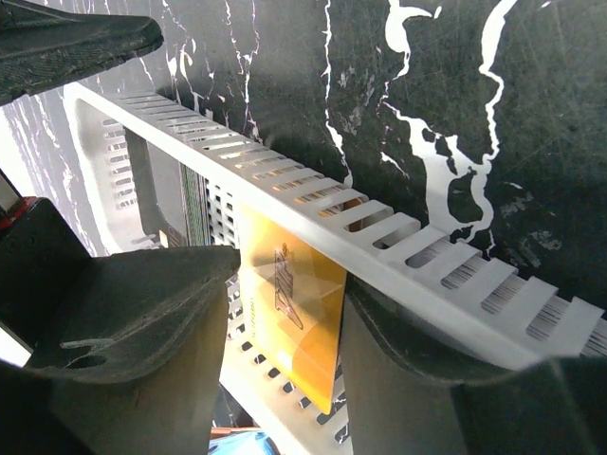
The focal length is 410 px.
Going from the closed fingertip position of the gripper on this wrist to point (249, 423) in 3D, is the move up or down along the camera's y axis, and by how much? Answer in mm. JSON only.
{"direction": "down", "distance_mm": 121}

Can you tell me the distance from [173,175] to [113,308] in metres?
0.08

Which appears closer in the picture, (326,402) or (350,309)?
(350,309)

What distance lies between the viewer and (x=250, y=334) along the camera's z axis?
0.18 meters

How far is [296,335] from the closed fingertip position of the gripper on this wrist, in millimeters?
20

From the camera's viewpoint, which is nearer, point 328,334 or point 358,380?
point 358,380

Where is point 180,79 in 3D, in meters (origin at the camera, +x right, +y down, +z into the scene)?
(-0.059, -0.071, 0.195)

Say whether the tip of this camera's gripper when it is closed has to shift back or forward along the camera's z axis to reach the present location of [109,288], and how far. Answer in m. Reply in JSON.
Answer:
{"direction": "forward", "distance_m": 0.025}

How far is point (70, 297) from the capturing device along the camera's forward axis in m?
0.18

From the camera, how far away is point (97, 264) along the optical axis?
0.623 ft

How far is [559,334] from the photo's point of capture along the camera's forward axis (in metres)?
0.08

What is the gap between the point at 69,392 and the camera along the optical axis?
43 mm

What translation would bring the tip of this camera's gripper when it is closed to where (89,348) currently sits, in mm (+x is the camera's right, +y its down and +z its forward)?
(-73, 25, 3)

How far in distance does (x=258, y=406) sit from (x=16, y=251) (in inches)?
4.48

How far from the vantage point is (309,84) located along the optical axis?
138 mm

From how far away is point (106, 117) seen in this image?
21.6cm

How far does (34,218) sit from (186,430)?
125 millimetres

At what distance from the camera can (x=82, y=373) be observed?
5.9 centimetres

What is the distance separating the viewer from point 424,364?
7.4 cm

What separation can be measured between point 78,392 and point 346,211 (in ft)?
0.28

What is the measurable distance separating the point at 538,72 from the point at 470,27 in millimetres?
19

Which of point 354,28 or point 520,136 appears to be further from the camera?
point 354,28

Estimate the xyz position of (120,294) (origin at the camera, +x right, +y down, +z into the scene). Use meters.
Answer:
(-0.077, 0.028, 0.170)

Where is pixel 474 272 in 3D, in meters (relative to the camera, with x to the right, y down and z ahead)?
(0.040, 0.011, 0.098)

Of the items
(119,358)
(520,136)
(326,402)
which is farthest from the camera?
(326,402)

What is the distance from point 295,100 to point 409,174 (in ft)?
0.17

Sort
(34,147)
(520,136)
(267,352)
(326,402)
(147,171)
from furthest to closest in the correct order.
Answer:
(34,147), (147,171), (267,352), (326,402), (520,136)
